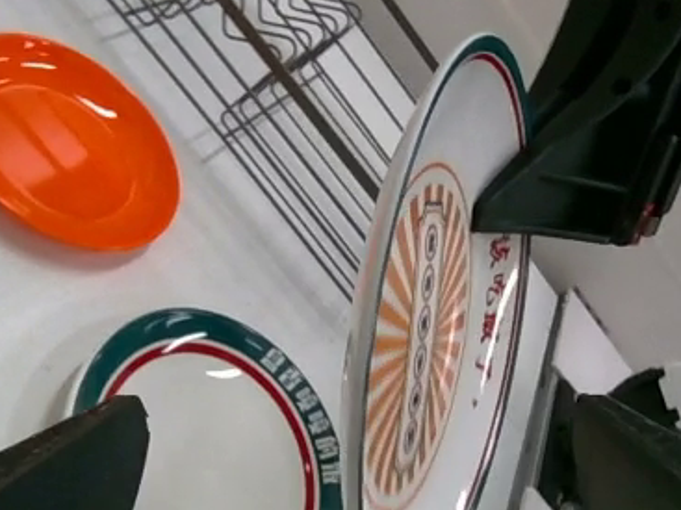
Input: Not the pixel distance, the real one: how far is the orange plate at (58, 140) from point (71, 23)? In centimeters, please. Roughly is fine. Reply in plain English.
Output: Looks like 11 cm.
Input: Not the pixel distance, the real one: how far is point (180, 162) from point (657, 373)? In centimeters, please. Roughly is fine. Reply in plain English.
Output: Looks like 49 cm.
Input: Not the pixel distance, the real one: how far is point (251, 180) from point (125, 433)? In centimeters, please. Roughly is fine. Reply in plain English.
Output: Looks like 47 cm.
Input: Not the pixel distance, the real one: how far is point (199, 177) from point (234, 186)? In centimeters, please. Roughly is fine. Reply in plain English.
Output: Looks like 3 cm.
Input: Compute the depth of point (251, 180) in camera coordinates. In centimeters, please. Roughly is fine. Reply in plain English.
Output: Maybe 60 cm.
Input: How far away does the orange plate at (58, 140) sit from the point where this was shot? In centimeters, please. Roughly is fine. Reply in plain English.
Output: 47 cm, roughly.
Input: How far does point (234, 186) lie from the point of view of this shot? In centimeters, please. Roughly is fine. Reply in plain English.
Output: Approximately 58 cm.
